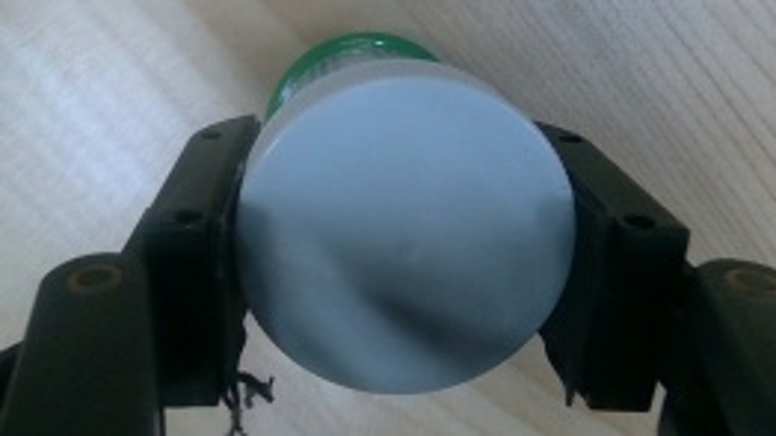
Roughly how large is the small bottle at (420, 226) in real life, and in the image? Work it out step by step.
Real size ≈ 4.1 cm
Endpoints: (238, 226), (573, 226)
Size in the image = 573 - 238 = 335 px
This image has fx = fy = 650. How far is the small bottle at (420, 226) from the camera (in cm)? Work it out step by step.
Distance = focal length · real size / size in the image = 650 · 4.1 / 335 = 8.0 cm
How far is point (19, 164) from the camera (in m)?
0.13
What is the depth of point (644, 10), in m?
0.13
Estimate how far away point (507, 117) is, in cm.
7.6
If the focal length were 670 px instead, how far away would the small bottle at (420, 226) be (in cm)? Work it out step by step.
Distance = focal length · real size / size in the image = 670 · 4.1 / 335 = 8.2 cm
